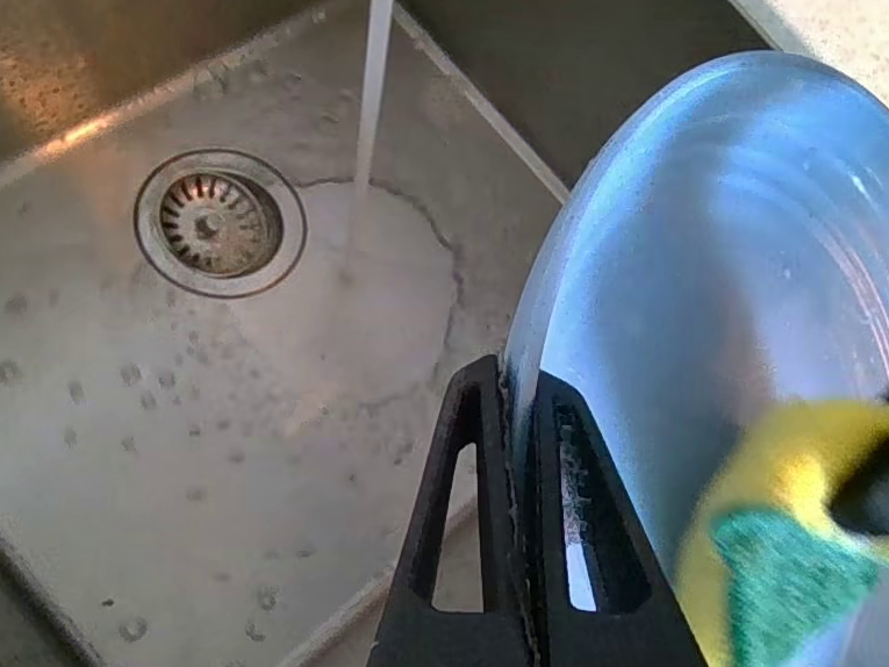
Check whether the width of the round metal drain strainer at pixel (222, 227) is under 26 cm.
yes
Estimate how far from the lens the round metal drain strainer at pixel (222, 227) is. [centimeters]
~52.5 cm
